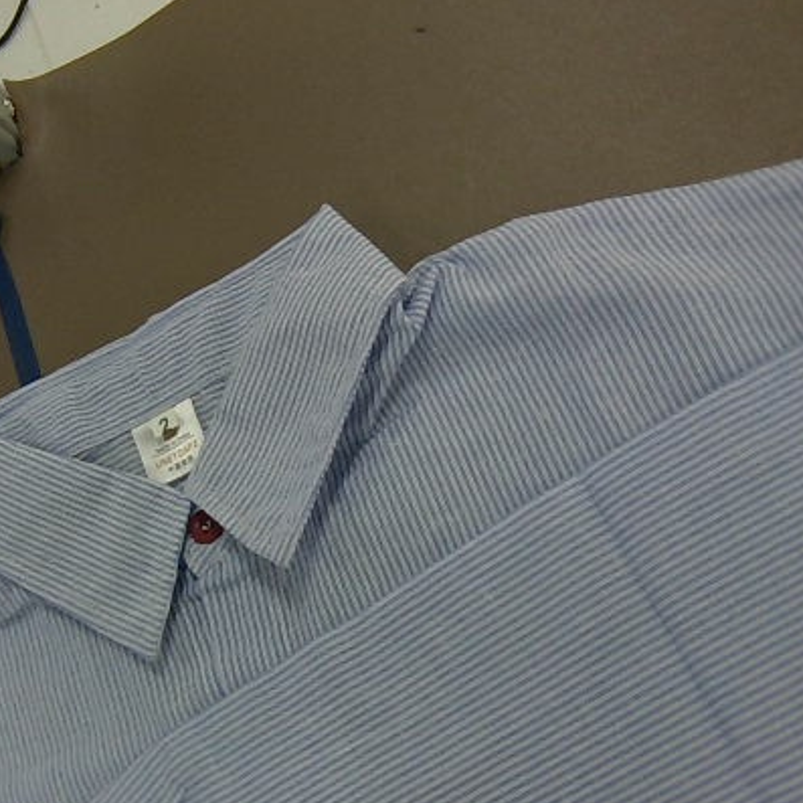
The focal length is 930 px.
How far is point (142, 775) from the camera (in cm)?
29.7
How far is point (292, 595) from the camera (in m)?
0.29
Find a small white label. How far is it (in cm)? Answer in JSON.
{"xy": [170, 437], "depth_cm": 32.7}
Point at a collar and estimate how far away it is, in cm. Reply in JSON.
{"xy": [90, 537], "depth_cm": 32.6}
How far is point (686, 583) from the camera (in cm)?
25.1
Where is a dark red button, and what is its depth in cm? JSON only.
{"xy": [203, 528], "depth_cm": 30.9}
